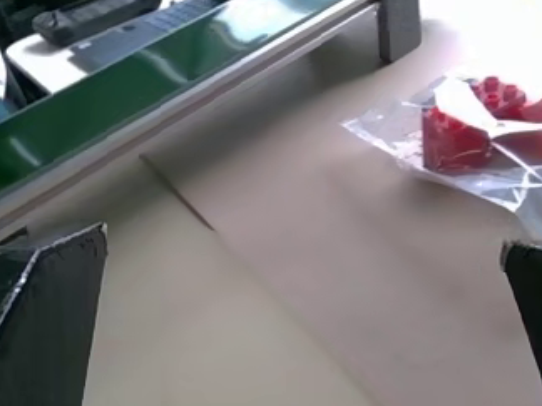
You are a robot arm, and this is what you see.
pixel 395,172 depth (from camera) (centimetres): 42.3
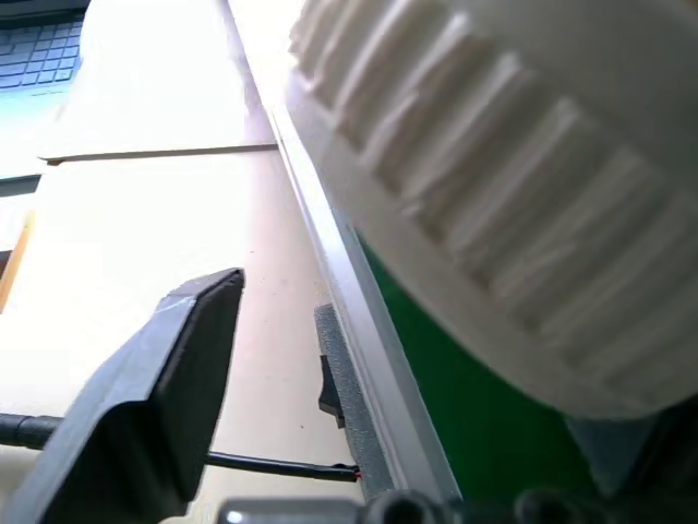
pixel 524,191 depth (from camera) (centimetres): 6.9
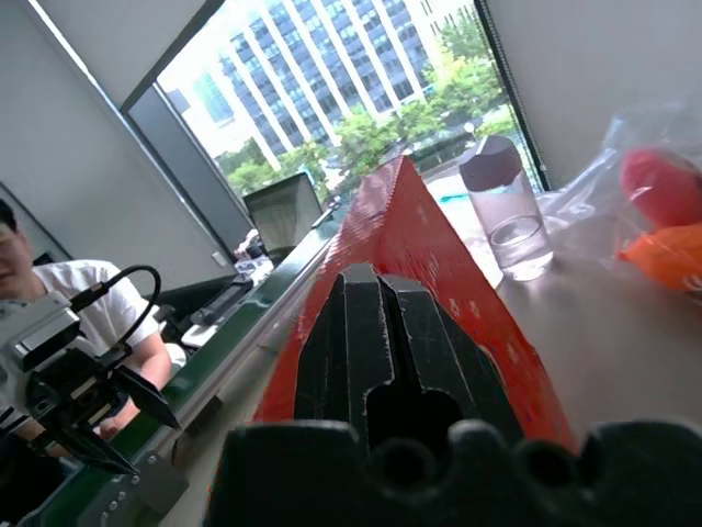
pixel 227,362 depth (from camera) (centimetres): 54.3
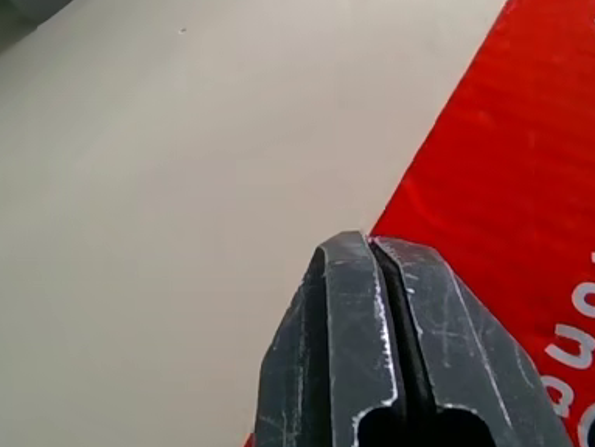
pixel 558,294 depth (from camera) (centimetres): 10.7
